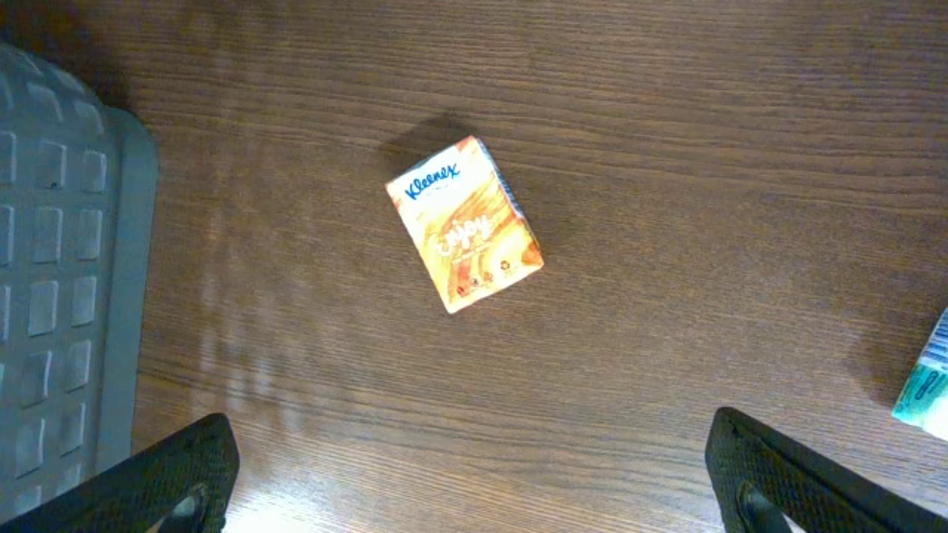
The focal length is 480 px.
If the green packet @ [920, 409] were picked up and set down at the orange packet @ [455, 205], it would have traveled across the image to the left.
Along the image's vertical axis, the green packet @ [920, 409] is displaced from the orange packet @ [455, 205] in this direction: down.
